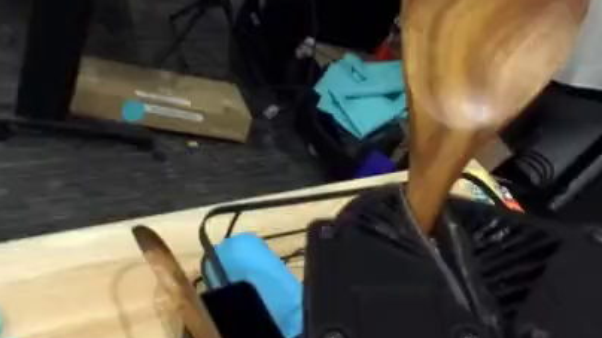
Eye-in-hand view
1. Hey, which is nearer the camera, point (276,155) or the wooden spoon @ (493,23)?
the wooden spoon @ (493,23)
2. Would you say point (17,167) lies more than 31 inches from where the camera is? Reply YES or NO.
YES
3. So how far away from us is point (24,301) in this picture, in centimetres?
42.1 centimetres
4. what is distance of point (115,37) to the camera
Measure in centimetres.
239.2 centimetres
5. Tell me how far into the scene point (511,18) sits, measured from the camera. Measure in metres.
0.171 metres
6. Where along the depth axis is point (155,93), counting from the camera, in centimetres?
197.7 centimetres
